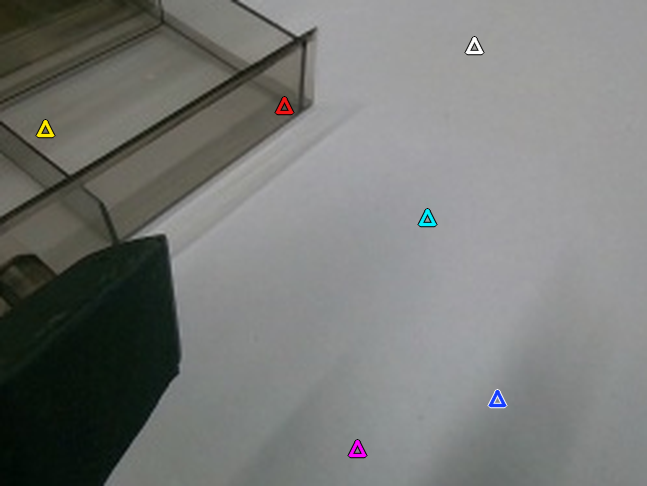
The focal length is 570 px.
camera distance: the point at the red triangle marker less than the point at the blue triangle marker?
Nope.
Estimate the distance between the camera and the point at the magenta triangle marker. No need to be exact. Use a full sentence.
The point at the magenta triangle marker lies at roughly 129 millimetres from the camera.
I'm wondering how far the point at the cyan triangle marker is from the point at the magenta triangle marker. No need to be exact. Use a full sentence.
The point at the cyan triangle marker lies at a distance from the point at the magenta triangle marker of about 71 millimetres.
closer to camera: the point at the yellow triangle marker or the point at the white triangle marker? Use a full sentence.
Looking at the point at the yellow triangle marker and the point at the white triangle marker, the camera sits closer to the point at the yellow triangle marker.
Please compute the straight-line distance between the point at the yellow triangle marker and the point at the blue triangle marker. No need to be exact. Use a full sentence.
distance from the point at the yellow triangle marker to the point at the blue triangle marker is roughly 154 millimetres
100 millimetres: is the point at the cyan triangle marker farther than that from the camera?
Yep.
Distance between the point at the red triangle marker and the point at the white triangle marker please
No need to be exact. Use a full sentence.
The point at the red triangle marker and the point at the white triangle marker sit about 92 millimetres from each other.
